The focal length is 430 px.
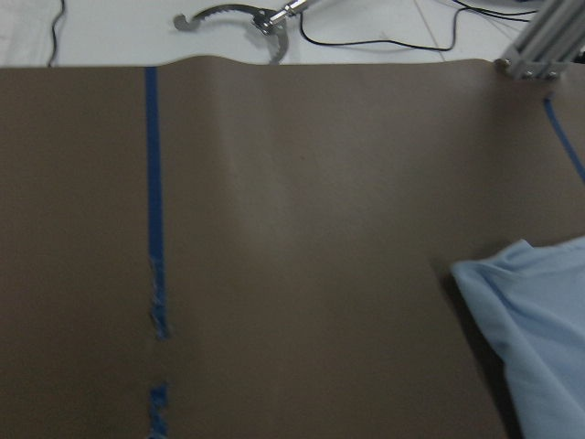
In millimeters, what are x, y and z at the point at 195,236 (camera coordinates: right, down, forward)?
(-71, 10, 311)

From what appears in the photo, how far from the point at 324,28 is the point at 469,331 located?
48.3 centimetres

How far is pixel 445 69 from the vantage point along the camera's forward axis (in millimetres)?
450

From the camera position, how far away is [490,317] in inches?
12.56

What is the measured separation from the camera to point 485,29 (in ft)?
2.224

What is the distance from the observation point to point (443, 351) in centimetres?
30.1

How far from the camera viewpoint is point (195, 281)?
0.967 feet

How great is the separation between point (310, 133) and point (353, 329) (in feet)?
0.576

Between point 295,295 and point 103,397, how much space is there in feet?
0.443

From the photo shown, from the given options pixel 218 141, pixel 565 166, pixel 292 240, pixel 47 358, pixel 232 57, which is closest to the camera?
pixel 47 358

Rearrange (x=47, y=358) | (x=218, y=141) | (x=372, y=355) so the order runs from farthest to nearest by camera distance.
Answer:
(x=218, y=141), (x=372, y=355), (x=47, y=358)

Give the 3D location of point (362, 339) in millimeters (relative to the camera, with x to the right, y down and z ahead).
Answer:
(48, 82, 296)

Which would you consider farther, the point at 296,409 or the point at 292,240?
the point at 292,240

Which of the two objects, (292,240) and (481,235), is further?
(481,235)

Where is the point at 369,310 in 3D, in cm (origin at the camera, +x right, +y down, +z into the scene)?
(5.5, 6.4, 30.7)

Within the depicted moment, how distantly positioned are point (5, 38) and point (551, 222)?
627mm

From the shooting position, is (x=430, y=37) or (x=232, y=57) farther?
(x=430, y=37)

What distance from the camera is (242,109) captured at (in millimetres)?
376

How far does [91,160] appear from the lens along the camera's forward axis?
32.6cm

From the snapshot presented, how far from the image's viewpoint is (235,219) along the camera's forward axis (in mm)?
323

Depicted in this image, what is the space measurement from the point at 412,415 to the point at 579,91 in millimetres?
414

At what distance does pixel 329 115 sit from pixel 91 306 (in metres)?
0.252

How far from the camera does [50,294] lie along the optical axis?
0.274m
